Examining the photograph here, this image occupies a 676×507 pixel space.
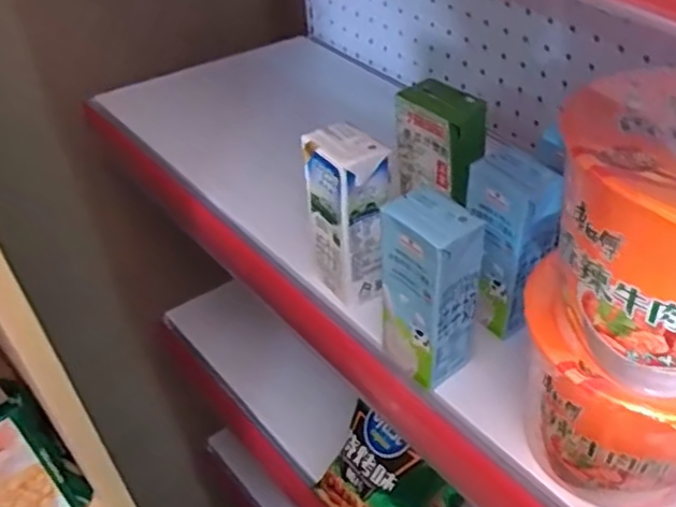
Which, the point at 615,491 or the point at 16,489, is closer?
the point at 615,491

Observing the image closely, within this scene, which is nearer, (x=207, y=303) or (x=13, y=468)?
(x=13, y=468)

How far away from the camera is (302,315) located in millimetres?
706

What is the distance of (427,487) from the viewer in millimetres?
609

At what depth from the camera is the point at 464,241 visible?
0.363 metres

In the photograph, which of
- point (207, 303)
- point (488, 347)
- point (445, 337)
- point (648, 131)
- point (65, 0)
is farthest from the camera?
point (207, 303)

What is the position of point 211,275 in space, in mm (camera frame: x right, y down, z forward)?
(-182, 33, 1021)

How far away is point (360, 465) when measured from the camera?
2.050 ft

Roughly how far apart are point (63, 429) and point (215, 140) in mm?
320

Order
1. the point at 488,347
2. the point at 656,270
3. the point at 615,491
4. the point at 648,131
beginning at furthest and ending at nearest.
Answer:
the point at 488,347 > the point at 615,491 > the point at 648,131 > the point at 656,270

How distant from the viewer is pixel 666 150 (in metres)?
0.248

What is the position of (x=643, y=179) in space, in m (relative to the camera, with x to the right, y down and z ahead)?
(0.110, -0.027, 0.231)

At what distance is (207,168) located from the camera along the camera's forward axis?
72.7 centimetres

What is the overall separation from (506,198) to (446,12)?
1.172 ft

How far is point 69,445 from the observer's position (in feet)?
2.110

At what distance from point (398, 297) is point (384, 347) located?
0.052 meters

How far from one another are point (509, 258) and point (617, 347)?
0.493 feet

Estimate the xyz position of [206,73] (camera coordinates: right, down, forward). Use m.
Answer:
(-0.144, -0.202, 0.795)

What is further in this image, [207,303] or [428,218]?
[207,303]

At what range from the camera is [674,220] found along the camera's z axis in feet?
0.695

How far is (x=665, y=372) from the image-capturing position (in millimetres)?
264

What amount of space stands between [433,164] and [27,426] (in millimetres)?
383
